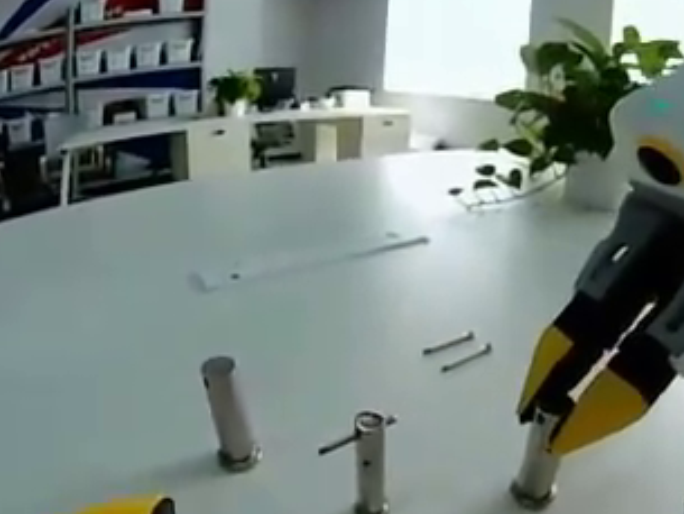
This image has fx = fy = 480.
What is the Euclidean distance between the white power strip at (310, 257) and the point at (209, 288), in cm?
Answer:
13.1 centimetres
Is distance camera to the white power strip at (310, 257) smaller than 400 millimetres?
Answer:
nope
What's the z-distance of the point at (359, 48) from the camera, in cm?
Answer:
473.5 centimetres
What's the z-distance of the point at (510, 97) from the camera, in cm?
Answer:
80.9 centimetres
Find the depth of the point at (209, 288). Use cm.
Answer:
47.8 centimetres
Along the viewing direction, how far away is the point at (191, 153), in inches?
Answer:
108.7 inches
